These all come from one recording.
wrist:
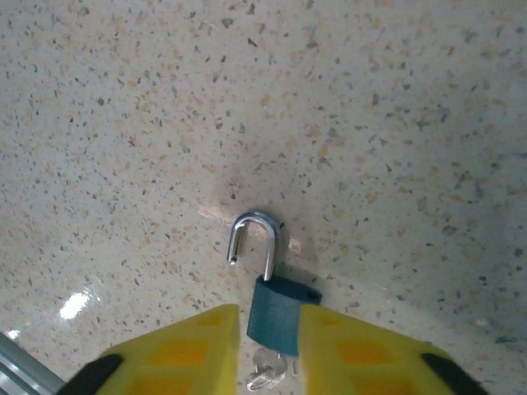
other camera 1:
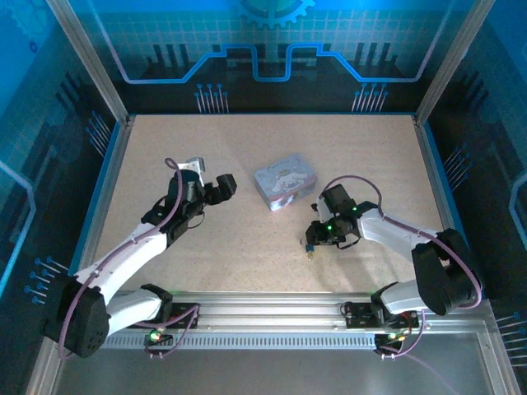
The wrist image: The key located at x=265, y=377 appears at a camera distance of fourteen centimetres.
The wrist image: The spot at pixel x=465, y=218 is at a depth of nine centimetres.
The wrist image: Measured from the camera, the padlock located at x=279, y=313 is eleven centimetres away.
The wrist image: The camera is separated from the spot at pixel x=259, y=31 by eleven centimetres.
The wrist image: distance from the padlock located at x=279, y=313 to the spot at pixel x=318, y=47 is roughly nine centimetres
